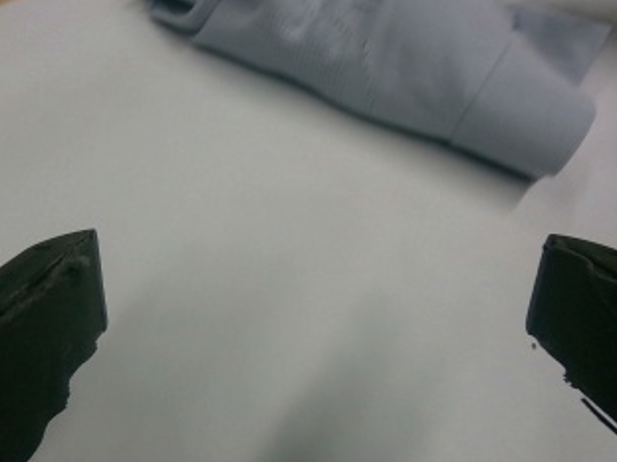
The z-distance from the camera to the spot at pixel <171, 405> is 16.4 centimetres.
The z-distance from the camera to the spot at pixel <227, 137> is 25.5 centimetres.
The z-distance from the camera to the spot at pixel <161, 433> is 15.8 centimetres.
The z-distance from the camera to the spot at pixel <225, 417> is 16.4 centimetres.
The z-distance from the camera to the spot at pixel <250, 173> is 24.0 centimetres.
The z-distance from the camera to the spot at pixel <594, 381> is 7.8 centimetres.
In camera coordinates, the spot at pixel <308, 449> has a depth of 16.0 centimetres.
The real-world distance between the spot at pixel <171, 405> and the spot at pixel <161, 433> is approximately 1.0 centimetres.
